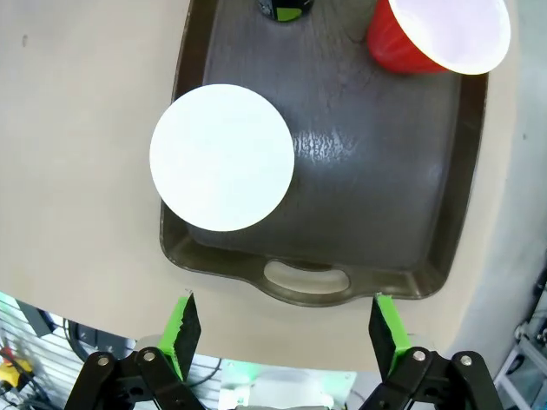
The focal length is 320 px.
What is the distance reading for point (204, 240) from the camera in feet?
1.005

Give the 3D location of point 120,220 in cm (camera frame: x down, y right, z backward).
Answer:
(1.5, -16.2, -30.6)

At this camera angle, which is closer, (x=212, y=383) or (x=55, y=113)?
(x=55, y=113)

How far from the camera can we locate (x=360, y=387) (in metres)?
1.336

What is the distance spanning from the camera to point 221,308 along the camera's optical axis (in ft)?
1.069

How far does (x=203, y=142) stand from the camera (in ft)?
0.719

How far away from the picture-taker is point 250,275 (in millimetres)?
291

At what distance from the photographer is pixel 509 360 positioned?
1438 millimetres

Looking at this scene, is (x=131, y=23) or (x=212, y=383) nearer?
(x=131, y=23)

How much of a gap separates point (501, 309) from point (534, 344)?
12.65 inches

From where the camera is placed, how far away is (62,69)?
0.270m

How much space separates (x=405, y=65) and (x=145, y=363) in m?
0.254

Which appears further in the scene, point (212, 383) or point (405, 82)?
point (212, 383)

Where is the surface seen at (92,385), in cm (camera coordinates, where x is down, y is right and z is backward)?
(5.4, -5.5, -7.3)

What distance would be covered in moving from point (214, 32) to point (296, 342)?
33.5cm

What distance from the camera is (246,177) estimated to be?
22.7 cm

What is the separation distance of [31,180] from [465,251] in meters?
0.512

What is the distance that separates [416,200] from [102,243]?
13.22 inches

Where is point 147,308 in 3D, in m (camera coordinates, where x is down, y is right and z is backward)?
(0.118, -0.146, -0.329)

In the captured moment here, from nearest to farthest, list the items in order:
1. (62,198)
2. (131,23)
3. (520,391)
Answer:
(131,23) → (62,198) → (520,391)

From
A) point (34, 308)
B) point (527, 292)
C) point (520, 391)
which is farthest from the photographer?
point (520, 391)

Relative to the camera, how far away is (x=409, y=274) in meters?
0.310

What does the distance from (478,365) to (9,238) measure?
48.6 centimetres
